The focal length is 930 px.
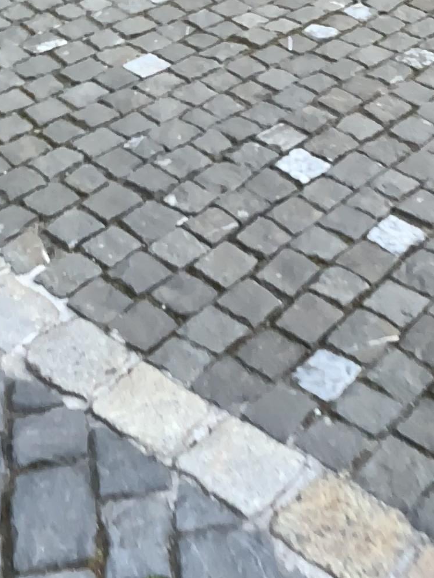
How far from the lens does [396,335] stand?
1765 mm

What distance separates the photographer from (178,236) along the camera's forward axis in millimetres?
2034

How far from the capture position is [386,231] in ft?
6.53

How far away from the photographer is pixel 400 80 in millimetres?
2459

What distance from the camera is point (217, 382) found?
1721 millimetres

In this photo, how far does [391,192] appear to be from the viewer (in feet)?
6.86

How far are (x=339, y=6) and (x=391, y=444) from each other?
167cm

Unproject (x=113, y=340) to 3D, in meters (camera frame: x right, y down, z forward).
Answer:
(-0.20, 0.10, 1.82)

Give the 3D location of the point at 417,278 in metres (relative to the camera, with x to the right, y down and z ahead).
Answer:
(0.41, -0.02, 1.87)

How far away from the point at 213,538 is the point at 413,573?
312mm

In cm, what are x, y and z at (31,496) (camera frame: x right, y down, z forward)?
(-31, 34, 157)

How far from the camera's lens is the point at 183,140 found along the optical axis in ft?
7.57

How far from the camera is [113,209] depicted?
6.95 feet

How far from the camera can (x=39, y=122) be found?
2.43 m
